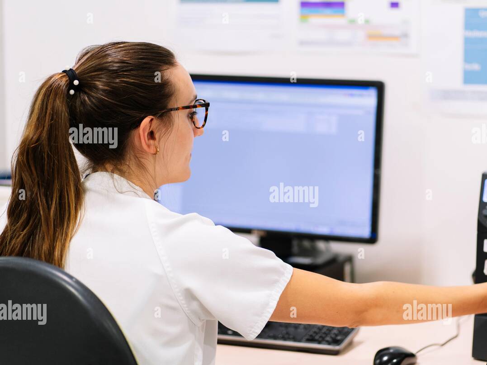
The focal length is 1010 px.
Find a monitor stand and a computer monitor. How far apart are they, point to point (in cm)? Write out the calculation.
Monitor stand: pixel (297, 250), depth: about 249.7 cm
Computer monitor: pixel (286, 158), depth: about 235.1 cm
Difference in the image plane: about 22.2 cm
Depth difference = 249.7 - 235.1 = 14.6 cm
Total distance = sqrt(difference in the image plane^2 + depth difference^2) = sqrt(22.2^2 + 14.6^2) = 26.6 cm
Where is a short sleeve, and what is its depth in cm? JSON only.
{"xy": [217, 270], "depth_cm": 169.6}
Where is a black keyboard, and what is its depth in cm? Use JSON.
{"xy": [293, 338], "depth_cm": 209.0}
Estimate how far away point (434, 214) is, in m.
2.40
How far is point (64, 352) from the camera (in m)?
1.55
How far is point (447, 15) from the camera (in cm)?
230.8
